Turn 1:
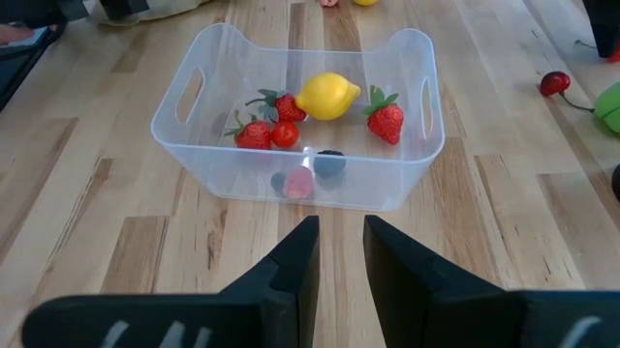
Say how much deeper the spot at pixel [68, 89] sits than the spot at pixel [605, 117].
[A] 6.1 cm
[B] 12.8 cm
A
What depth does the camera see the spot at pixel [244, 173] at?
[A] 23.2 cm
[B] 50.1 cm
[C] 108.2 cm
A
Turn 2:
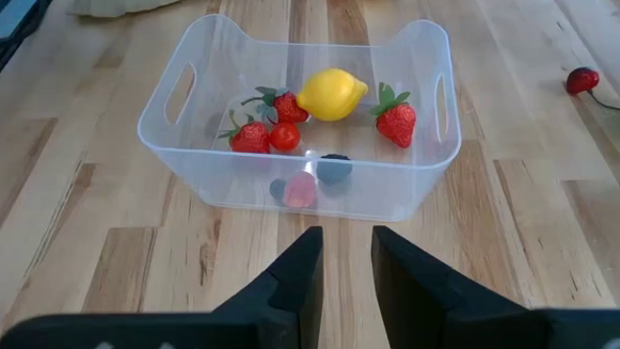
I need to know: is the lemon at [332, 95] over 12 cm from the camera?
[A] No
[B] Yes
B
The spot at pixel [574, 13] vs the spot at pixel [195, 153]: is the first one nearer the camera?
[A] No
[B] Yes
A
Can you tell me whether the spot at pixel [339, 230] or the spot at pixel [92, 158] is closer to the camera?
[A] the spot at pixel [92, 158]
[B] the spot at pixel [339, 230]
B
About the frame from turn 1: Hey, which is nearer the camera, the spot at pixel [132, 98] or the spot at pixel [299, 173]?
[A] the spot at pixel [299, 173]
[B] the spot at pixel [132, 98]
A
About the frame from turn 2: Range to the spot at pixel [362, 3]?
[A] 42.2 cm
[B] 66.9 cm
A
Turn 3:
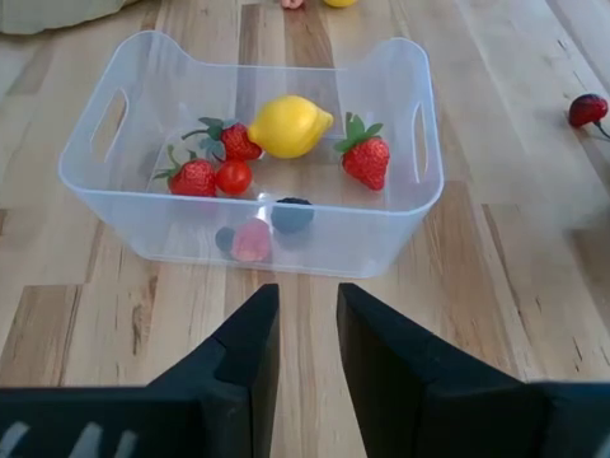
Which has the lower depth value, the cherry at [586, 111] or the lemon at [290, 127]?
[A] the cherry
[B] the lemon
B
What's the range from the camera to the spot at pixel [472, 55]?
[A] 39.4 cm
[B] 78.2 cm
A
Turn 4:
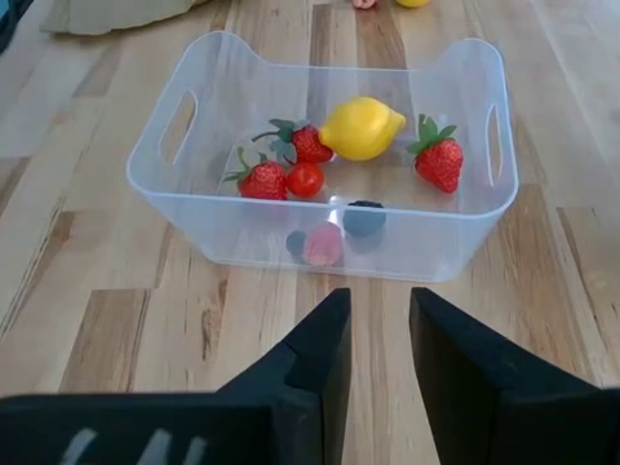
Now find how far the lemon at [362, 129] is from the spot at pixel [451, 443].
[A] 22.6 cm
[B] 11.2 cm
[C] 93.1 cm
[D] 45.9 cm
A
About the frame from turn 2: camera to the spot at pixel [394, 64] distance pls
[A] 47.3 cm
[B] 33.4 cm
B
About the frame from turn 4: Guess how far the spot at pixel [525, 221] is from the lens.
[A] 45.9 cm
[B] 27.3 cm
B
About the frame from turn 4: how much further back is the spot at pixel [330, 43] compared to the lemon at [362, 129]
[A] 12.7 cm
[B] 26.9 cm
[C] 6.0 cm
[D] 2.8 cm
A
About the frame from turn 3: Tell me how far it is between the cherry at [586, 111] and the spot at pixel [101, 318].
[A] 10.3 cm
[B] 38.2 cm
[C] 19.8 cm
B
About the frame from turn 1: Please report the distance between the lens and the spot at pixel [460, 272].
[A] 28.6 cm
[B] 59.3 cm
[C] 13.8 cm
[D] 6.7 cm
D
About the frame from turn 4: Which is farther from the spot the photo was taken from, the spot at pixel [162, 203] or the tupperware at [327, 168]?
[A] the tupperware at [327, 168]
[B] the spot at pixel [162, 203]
A
